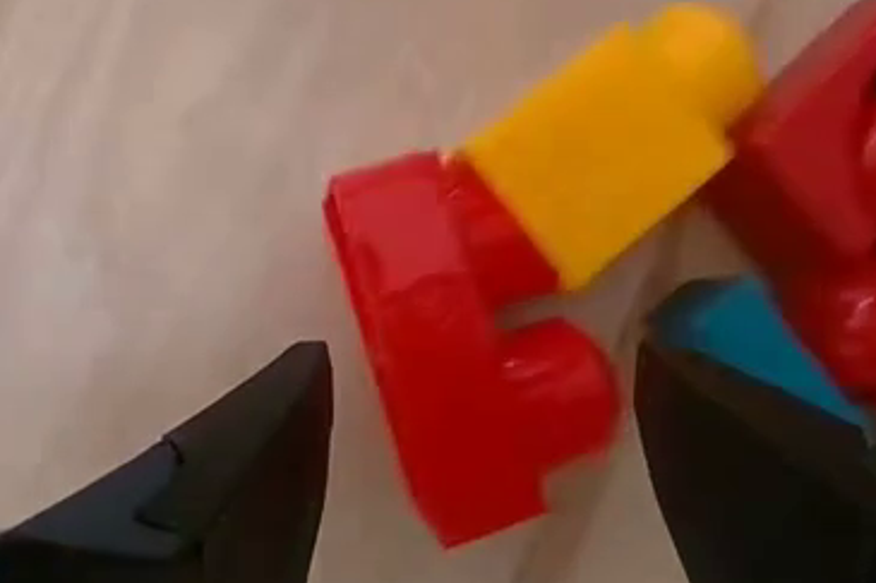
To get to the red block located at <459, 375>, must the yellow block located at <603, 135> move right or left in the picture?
left
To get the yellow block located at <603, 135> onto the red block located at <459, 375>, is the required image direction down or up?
down
